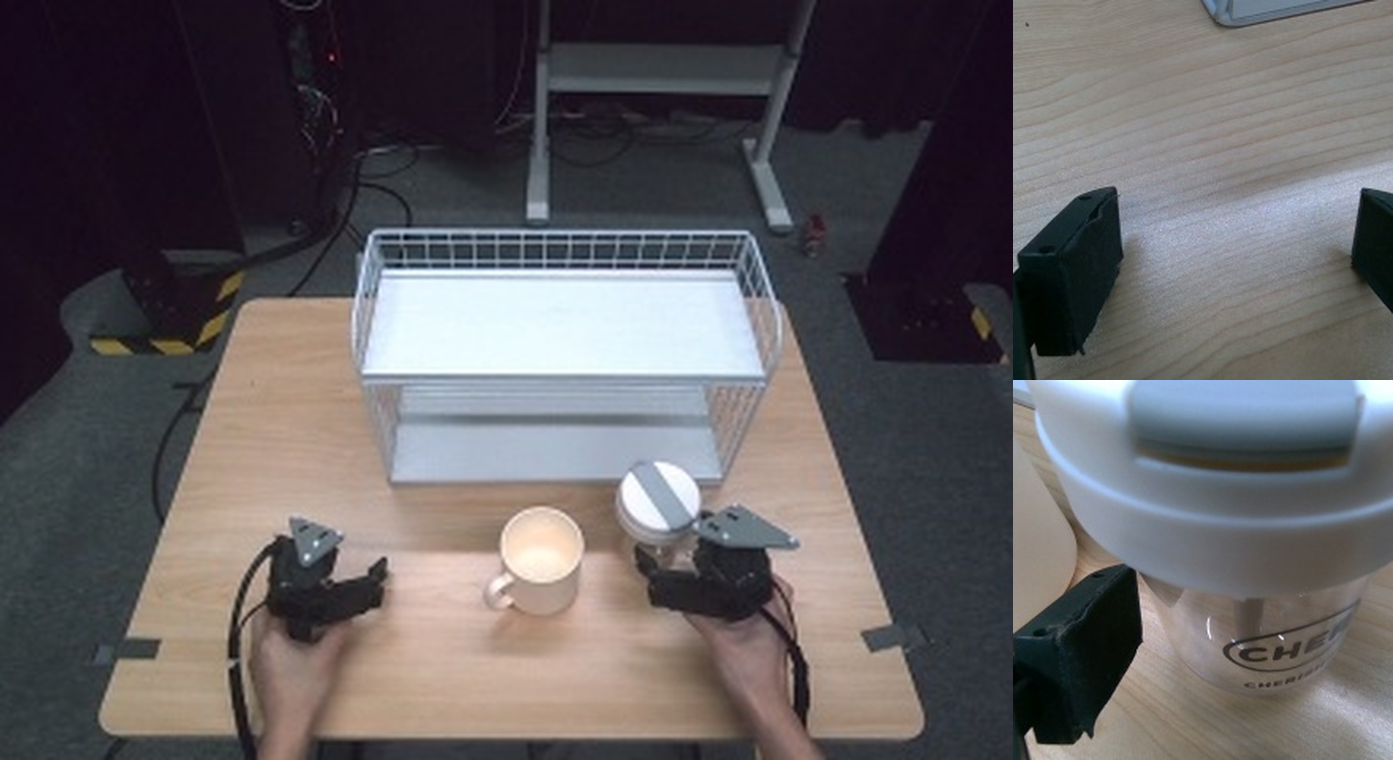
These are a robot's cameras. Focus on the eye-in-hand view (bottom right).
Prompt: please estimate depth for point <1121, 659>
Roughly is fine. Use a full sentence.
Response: The distance from the camera to point <1121, 659> is 9 cm.

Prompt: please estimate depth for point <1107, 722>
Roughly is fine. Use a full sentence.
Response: The distance from the camera to point <1107, 722> is 13 cm.

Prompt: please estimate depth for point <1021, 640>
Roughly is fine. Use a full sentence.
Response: The distance from the camera to point <1021, 640> is 7 cm.

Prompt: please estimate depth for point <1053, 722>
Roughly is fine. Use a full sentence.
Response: The distance from the camera to point <1053, 722> is 7 cm.

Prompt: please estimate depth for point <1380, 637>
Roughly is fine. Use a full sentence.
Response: The distance from the camera to point <1380, 637> is 14 cm.

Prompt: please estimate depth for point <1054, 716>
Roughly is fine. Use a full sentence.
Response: The distance from the camera to point <1054, 716> is 7 cm.

